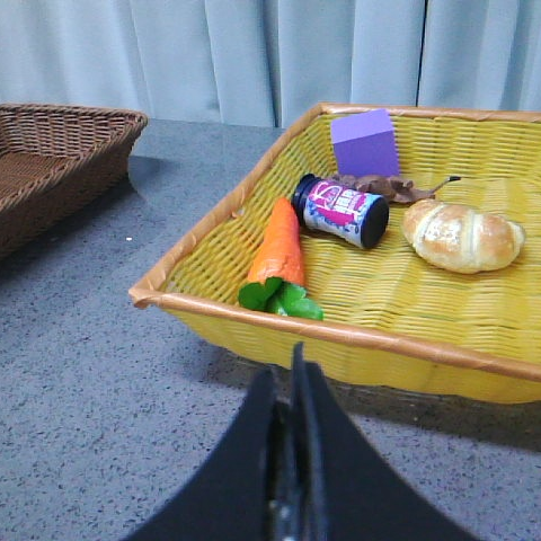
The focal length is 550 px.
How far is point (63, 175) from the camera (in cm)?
51.8
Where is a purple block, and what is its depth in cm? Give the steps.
Location: (363, 135)
Opposite edges: (335, 150), (393, 140)
Apparent size = sqrt((393 - 335)**2 + (150 - 140)**2) = 59 px
True size ~ 5.6 cm
Distance = focal length * true size / apparent size = 550 * 5.6 / 59 = 52.2 cm
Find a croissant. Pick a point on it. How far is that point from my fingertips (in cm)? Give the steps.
Where the fingertips would meet: pixel (292, 409), depth ~ 11.7 cm
Croissant: pixel (460, 239), depth ~ 42.4 cm
Forward = object depth - fingertip depth = 42.4 - 11.7 = 30.7 cm
Right of the fingertips ~ 13.6 cm
Down from the fingertips ~ -4.6 cm
Total distance = sqrt(forward**2 + right**2 + down**2) = sqrt(30.7**2 + 13.6**2 + (-4.6)**2) = 33.9 cm
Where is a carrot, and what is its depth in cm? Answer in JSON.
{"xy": [277, 259], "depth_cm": 39.9}
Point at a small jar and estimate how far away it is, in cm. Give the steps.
Location: (328, 205)
Opposite edges: (293, 195), (385, 226)
Apparent size = sqrt((385 - 293)**2 + (226 - 195)**2) = 97 px
True size ~ 8.7 cm
Distance = focal length * true size / apparent size = 550 * 8.7 / 97 = 49.3 cm
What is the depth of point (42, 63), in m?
0.882
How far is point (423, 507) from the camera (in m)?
0.066
